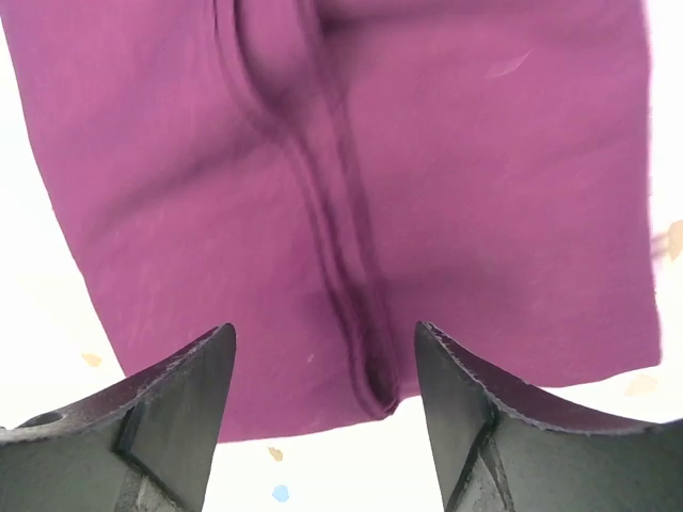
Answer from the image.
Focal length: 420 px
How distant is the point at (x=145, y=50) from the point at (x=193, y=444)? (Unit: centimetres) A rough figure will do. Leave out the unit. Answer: 16
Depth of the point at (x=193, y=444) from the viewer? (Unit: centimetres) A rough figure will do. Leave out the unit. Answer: 11
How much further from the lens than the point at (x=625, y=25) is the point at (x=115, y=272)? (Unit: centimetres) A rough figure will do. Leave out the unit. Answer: 6
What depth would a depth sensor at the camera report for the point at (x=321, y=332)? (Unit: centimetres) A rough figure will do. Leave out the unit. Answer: 19
